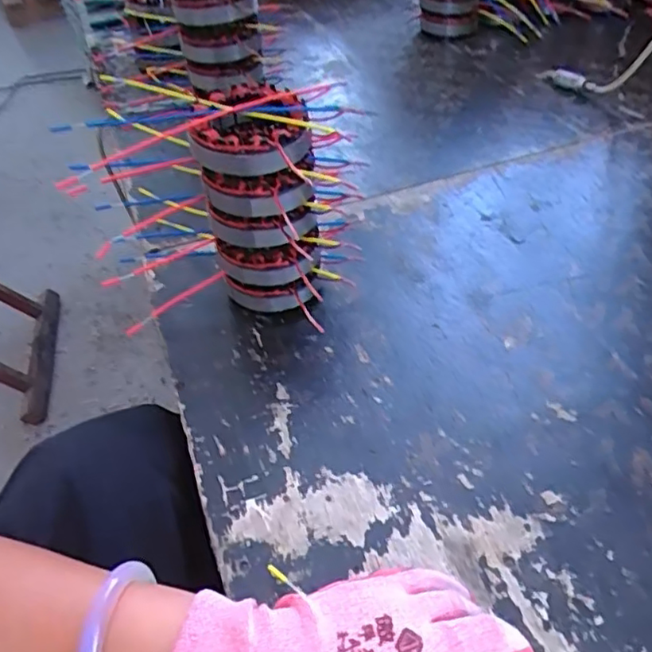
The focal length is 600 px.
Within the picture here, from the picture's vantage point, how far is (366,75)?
0.813m

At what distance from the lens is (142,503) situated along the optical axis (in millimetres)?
402

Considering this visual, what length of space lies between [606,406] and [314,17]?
858 millimetres

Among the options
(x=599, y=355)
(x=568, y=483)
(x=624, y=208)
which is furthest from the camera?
(x=624, y=208)

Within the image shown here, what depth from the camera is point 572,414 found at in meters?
0.439

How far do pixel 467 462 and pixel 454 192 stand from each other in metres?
0.319

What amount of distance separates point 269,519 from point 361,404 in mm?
112

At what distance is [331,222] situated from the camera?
1.625 feet

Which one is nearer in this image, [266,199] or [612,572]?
[612,572]

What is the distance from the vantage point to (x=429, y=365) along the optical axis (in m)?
0.476

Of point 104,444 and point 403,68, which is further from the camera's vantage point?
point 403,68

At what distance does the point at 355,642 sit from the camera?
0.261 meters

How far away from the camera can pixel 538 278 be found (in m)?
0.537

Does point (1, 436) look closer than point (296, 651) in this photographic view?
No

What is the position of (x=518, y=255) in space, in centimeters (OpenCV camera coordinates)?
(18.0, -6.6, 55.9)

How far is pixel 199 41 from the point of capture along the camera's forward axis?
2.134 ft

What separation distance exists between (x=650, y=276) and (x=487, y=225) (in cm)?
15.2

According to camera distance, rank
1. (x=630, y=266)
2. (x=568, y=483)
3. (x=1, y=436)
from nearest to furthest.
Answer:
(x=568, y=483) < (x=630, y=266) < (x=1, y=436)

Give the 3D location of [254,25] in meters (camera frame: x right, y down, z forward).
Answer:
(-0.077, -0.326, 0.649)

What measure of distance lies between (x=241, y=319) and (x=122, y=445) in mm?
156

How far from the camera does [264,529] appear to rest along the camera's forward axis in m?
0.385

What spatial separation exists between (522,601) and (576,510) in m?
0.073

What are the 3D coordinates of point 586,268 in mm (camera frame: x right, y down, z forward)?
(238, -53, 548)
